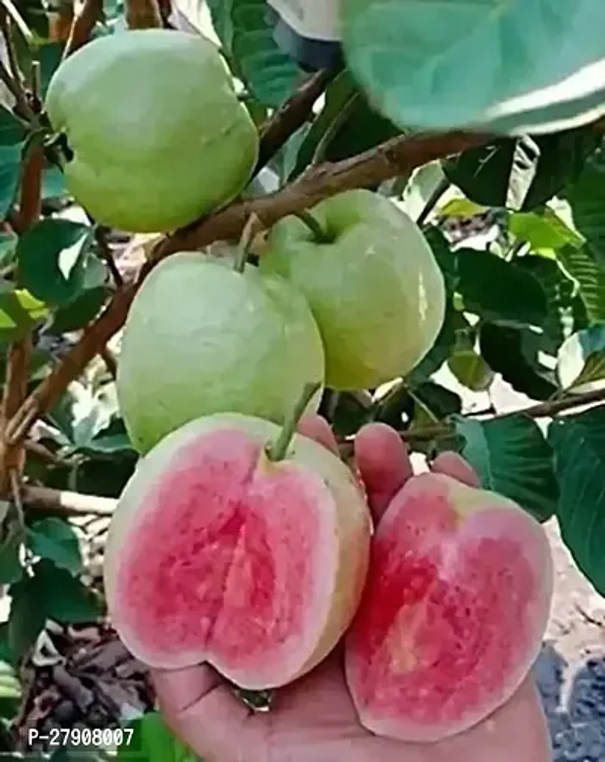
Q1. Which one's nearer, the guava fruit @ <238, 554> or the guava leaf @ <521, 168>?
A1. the guava fruit

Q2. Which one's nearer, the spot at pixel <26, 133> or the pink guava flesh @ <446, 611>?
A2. the pink guava flesh @ <446, 611>

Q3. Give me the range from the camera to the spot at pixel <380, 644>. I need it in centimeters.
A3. 70 centimeters

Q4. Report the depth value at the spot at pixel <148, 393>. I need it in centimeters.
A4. 69 centimeters

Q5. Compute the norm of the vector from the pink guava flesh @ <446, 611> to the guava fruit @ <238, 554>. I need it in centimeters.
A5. 7 centimeters

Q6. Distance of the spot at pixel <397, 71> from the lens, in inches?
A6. 19 inches

